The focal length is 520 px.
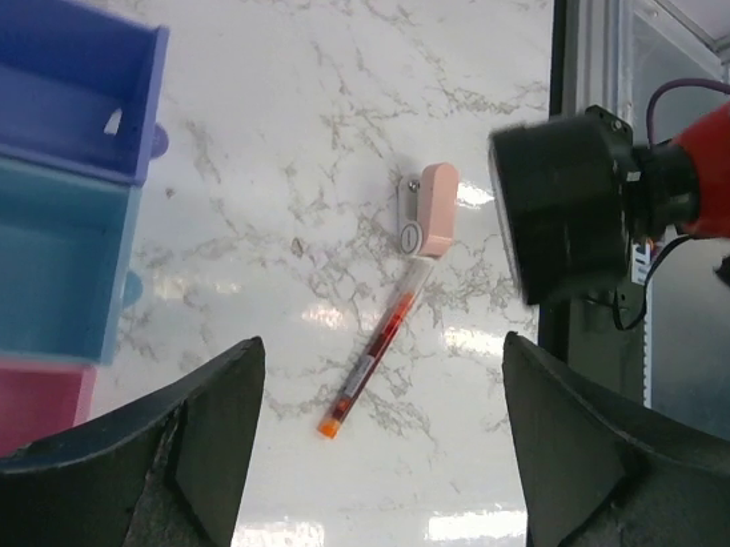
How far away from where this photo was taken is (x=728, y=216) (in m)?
0.100

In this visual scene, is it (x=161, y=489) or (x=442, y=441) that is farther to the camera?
(x=442, y=441)

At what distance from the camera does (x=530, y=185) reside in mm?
100

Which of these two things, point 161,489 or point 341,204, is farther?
point 341,204

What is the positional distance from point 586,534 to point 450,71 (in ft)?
1.334

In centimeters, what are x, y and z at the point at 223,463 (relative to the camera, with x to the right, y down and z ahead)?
(-3.0, 4.1, 11.2)

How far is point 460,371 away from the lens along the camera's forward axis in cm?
39.4

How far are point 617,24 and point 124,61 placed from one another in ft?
1.749

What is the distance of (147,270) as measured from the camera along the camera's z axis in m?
0.290

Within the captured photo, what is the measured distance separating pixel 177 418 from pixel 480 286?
1.145 feet

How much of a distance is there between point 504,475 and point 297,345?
204 mm

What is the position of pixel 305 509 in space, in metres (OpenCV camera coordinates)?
(-0.036, 0.144, 0.317)

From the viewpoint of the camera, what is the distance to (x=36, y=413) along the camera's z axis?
9.89 inches

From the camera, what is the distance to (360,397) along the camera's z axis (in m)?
0.347

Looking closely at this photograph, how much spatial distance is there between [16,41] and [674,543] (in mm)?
310

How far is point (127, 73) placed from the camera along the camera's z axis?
0.879ft

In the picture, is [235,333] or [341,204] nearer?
[235,333]

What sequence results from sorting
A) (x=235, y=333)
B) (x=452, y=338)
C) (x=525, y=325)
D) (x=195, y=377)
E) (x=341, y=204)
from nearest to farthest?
(x=195, y=377) < (x=235, y=333) < (x=341, y=204) < (x=452, y=338) < (x=525, y=325)

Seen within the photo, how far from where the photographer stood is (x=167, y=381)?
0.943 feet

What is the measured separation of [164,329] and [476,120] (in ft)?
0.978

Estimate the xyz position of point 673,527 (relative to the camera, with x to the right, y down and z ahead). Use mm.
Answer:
(36, 30, 59)

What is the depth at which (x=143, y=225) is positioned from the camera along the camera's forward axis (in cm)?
29.2

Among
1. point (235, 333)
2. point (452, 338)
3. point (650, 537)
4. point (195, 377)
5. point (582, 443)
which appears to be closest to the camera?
point (650, 537)
